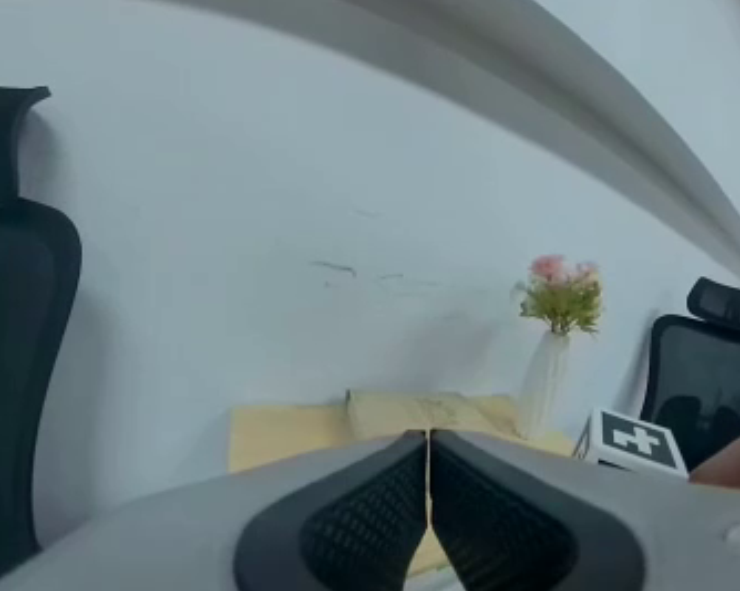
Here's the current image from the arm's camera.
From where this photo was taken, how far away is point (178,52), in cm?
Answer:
41.0 cm
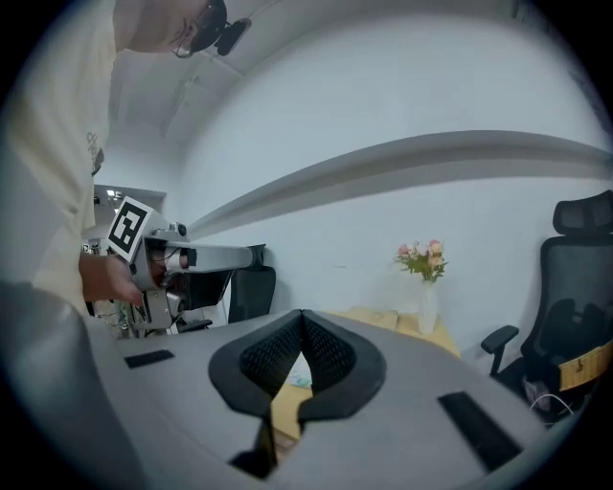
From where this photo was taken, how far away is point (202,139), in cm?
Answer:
141.3 cm
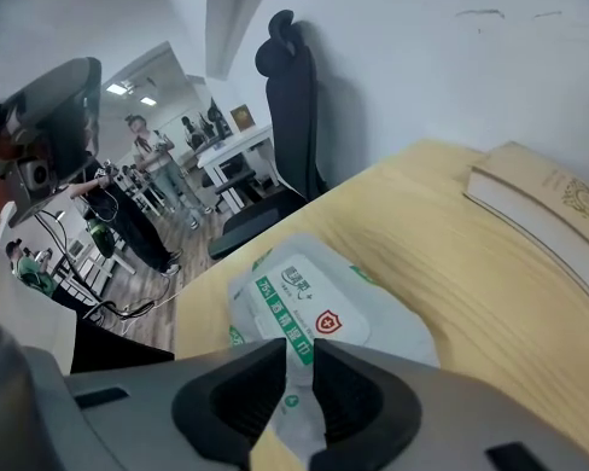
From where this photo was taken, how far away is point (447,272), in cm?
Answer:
14.1 cm
